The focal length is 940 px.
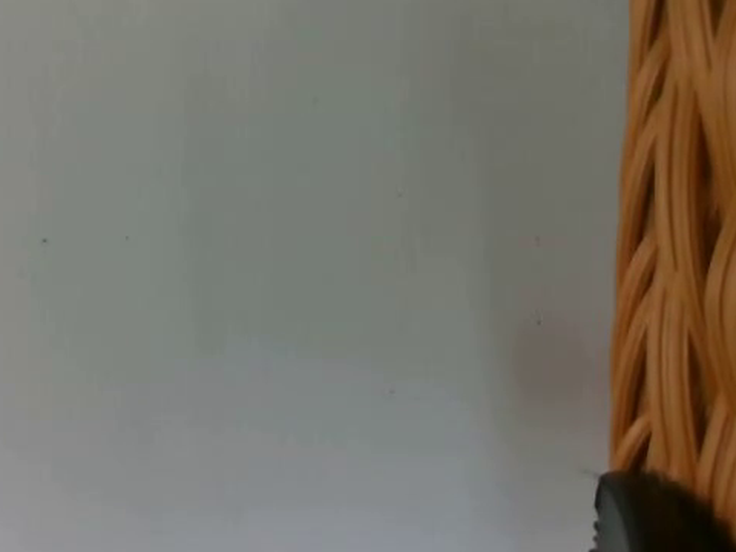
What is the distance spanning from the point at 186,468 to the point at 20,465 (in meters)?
0.04

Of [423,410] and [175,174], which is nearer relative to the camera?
[175,174]

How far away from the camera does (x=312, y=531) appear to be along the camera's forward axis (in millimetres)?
250

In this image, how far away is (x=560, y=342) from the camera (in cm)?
28.2

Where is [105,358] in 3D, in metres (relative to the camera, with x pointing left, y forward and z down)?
(0.064, 0.225, 0.020)

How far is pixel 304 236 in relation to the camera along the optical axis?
0.25 meters

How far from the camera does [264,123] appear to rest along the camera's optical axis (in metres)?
0.24

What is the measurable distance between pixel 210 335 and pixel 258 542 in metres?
0.06

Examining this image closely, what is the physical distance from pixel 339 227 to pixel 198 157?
4.2 centimetres

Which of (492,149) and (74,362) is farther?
(492,149)

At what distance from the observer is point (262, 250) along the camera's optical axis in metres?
0.24

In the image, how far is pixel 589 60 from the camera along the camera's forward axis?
0.28 metres

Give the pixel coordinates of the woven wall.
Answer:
(713, 198)

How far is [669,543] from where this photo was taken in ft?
0.40

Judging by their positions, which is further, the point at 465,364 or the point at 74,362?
the point at 465,364

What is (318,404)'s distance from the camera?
9.82 inches

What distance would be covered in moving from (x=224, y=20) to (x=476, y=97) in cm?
7.5

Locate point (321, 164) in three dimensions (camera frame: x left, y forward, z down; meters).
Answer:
(0.012, 0.248, -0.029)
